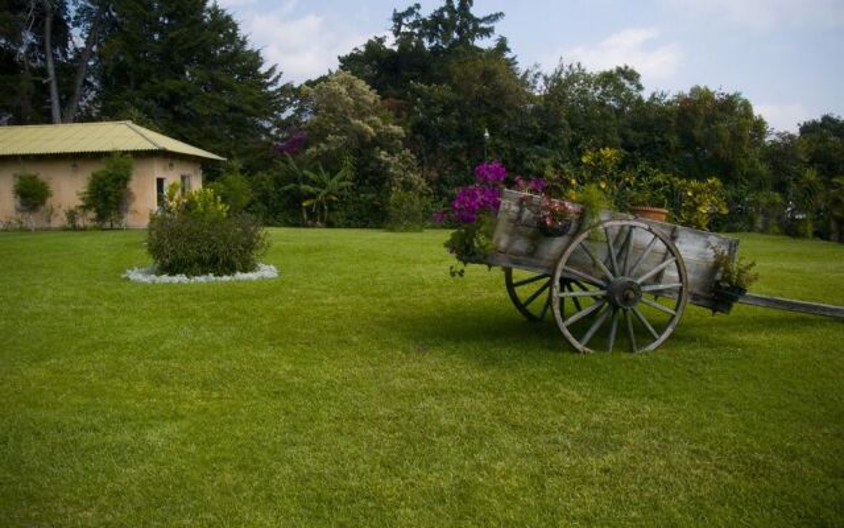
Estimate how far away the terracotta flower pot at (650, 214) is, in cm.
565.6
